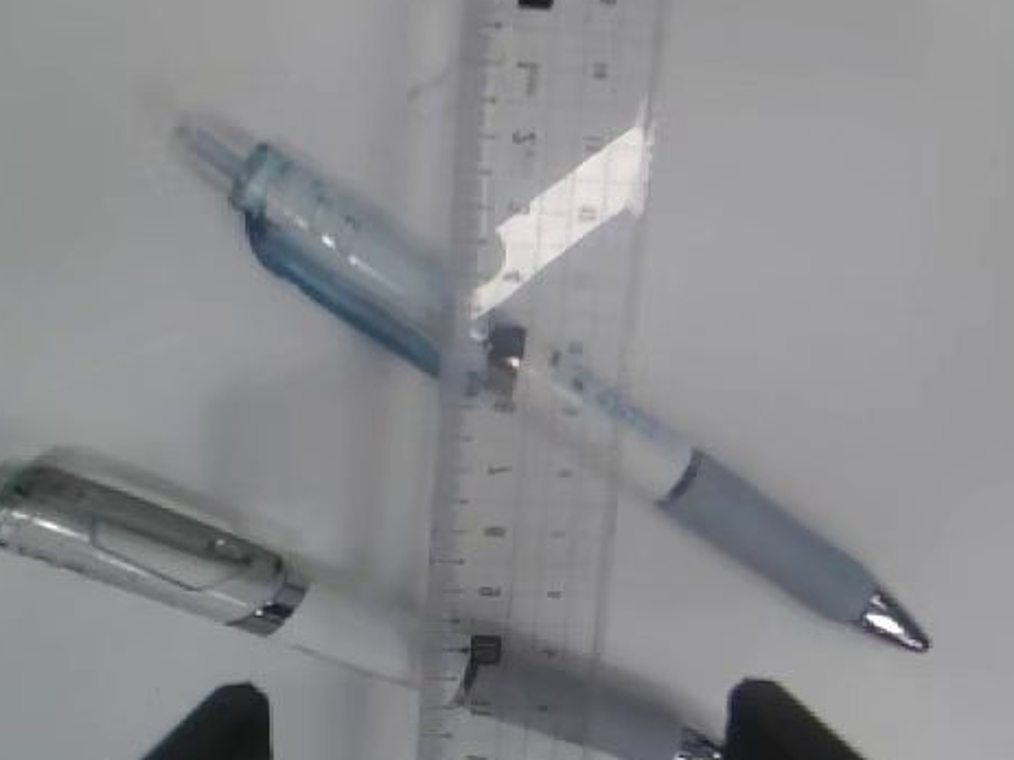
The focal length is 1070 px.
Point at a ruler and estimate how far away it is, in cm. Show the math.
Position in the image: (557, 62)
Edges: (438, 463), (593, 474)
Apparent size = √((593 − 438)² + (474 − 463)²) = 155 px
Real size ≈ 2.6 cm
Depth = focal length × real size / apparent size = 1070 × 2.6 / 155 = 17.9 cm
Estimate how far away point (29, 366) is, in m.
0.171
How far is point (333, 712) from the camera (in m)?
0.188
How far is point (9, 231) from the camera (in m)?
0.167
